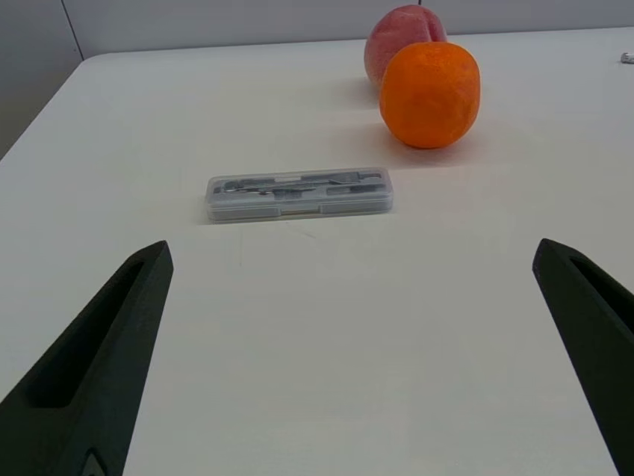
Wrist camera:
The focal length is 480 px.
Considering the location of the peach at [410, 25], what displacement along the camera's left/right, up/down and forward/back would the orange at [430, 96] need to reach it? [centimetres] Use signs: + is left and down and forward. +0.3, -8.4, +6.2
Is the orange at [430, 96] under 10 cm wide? yes
